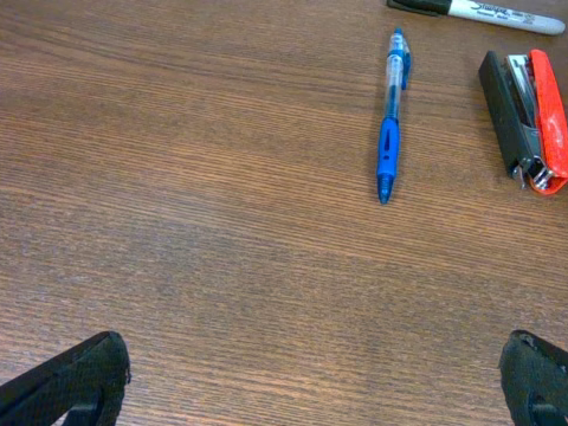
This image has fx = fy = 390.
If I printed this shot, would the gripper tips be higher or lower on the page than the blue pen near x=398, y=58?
lower

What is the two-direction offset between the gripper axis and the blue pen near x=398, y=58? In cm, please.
right: 5.3, then up: 5.3

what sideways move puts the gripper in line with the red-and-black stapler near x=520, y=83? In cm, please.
right: 12.6

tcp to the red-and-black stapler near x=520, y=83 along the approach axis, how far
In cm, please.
18.1

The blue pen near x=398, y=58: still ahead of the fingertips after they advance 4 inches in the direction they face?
yes

